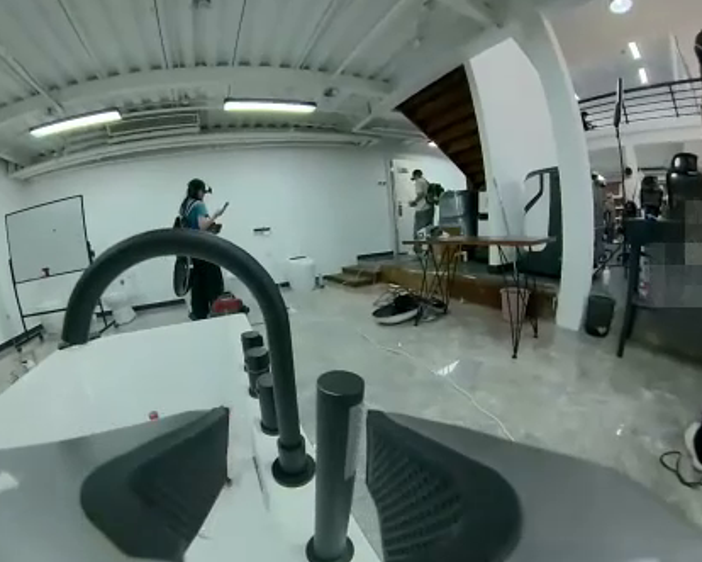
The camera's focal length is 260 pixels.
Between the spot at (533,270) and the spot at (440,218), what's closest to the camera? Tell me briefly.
the spot at (533,270)
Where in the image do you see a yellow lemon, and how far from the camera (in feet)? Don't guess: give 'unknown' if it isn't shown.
unknown
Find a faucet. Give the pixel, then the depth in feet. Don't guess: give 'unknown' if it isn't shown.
(180,243), 0.6 ft
